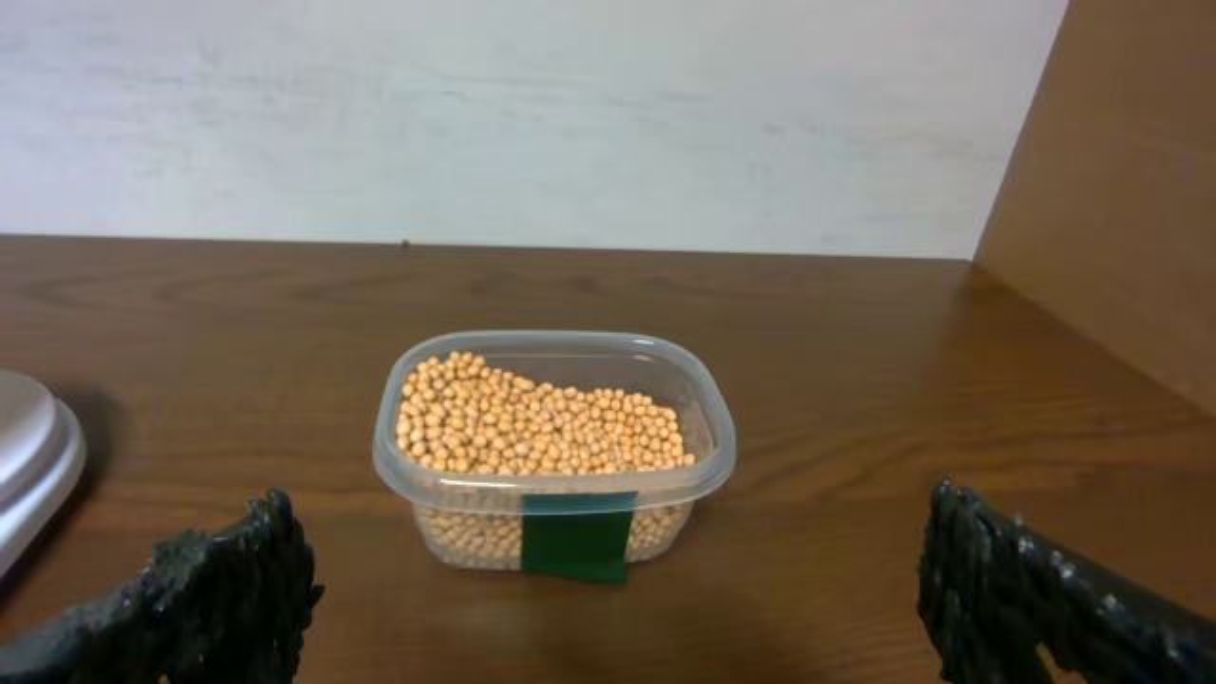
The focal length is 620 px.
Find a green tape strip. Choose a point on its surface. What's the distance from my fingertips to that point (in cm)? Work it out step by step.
Where the fingertips would meet: pixel (601, 565), depth: about 9.5 cm
Green tape strip: pixel (572, 542), depth: about 26.7 cm
Forward = object depth - fingertip depth = 26.7 - 9.5 = 17.2 cm
Right of the fingertips: about -1.3 cm
Down from the fingertips: about 5.3 cm
Distance = sqrt(forward^2 + right^2 + down^2) = sqrt(17.2^2 + (-1.3)^2 + 5.3^2) = 18.0 cm
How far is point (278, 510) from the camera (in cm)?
9.1
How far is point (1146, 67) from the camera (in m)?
0.515
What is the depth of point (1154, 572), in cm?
32.2
